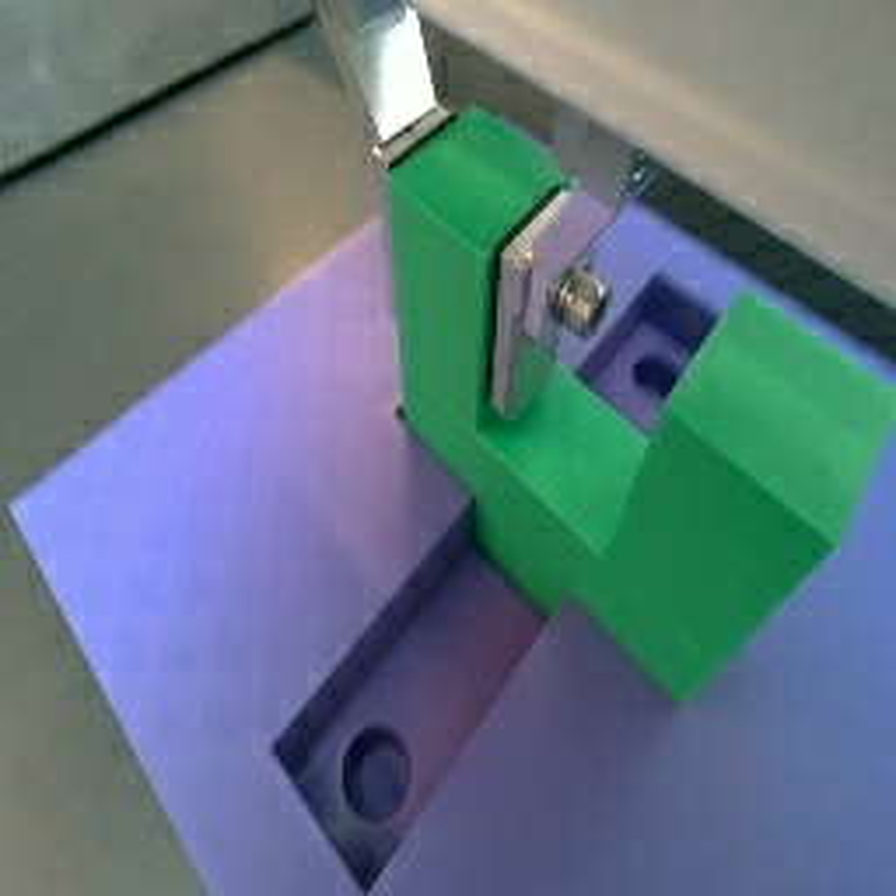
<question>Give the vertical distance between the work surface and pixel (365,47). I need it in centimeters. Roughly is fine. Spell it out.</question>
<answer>thirteen centimetres</answer>
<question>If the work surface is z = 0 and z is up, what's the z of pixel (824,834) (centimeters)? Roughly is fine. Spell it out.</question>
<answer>five centimetres</answer>
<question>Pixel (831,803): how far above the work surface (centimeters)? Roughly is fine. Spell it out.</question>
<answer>five centimetres</answer>
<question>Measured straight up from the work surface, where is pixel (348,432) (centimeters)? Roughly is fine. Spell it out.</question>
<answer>five centimetres</answer>
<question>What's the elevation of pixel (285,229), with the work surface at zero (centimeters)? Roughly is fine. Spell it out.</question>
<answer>zero centimetres</answer>
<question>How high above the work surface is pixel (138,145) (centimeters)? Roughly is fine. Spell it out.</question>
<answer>zero centimetres</answer>
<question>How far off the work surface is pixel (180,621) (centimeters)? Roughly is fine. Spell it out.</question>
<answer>five centimetres</answer>
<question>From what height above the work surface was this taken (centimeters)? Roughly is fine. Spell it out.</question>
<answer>nineteen centimetres</answer>
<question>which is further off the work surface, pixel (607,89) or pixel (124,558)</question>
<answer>pixel (607,89)</answer>
